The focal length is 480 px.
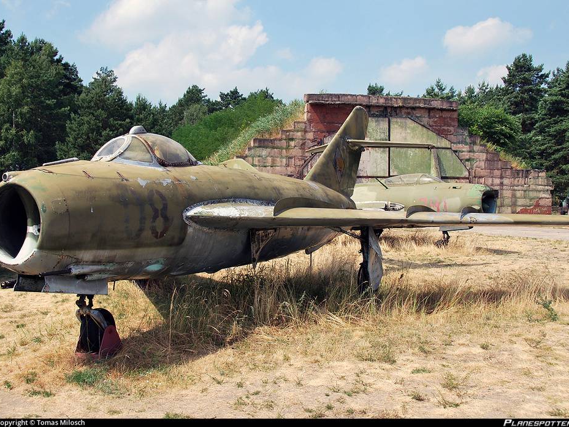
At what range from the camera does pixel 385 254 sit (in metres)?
15.1

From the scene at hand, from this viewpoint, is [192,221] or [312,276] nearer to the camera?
[192,221]

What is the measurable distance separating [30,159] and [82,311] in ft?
150

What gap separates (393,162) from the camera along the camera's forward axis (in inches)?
1046

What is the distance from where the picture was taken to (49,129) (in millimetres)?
49718

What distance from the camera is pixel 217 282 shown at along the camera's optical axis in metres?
9.53

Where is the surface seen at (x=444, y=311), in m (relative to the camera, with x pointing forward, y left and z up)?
(7.46, -2.50, -1.53)

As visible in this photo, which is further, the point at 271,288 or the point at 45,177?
the point at 271,288

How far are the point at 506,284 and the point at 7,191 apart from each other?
9055mm

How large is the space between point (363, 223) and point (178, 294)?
3192 mm

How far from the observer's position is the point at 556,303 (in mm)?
8076

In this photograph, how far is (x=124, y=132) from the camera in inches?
1856

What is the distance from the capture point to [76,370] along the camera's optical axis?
17.4ft

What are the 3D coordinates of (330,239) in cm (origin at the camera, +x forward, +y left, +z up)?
(973, -94, -53)

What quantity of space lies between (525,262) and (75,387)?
1201 centimetres

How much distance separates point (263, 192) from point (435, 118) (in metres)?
22.0

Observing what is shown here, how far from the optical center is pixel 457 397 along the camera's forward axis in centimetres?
442

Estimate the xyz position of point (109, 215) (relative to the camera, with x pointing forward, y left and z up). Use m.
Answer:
(5.07, 1.85, -0.02)

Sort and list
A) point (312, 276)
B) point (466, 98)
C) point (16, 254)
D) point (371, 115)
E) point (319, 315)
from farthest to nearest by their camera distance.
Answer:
point (466, 98) > point (371, 115) > point (312, 276) > point (319, 315) > point (16, 254)

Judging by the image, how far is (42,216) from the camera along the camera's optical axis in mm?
4556

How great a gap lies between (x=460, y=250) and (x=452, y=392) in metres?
11.7

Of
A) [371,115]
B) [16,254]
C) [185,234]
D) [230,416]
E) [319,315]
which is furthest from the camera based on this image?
[371,115]

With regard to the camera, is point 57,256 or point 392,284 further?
point 392,284
